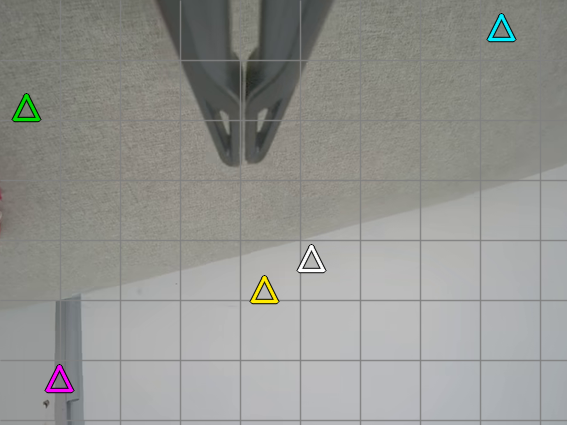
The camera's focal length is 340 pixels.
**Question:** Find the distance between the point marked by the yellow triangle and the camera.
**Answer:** 24.6 in

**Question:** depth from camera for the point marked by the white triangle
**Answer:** 26.1 in

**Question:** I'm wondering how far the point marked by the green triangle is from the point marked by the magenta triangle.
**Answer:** 21.2 in

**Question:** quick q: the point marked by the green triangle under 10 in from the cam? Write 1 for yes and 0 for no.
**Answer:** 1

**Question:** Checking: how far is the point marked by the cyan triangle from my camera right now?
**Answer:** 10.8 in

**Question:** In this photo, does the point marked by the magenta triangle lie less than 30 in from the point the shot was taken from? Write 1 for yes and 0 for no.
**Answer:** 1

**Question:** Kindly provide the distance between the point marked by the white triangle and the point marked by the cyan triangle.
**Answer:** 18.3 in

